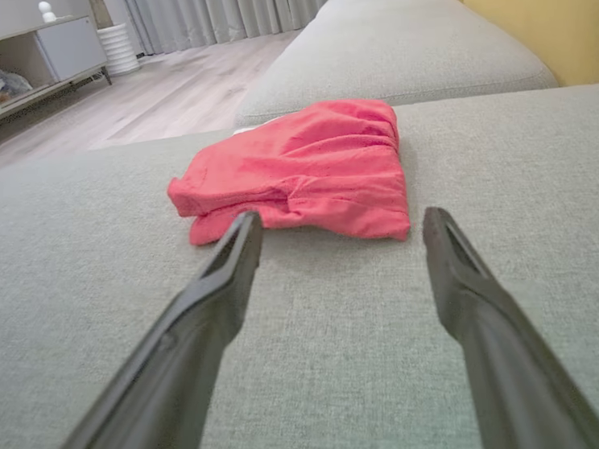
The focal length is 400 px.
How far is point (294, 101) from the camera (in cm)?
66.6
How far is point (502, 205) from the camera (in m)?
0.26
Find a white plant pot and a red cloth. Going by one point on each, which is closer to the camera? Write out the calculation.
White plant pot: pixel (116, 43), depth ≈ 310.8 cm
Red cloth: pixel (306, 170), depth ≈ 26.7 cm
Compare the depths: 26.7 < 310.8
Answer: red cloth
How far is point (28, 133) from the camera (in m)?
2.18
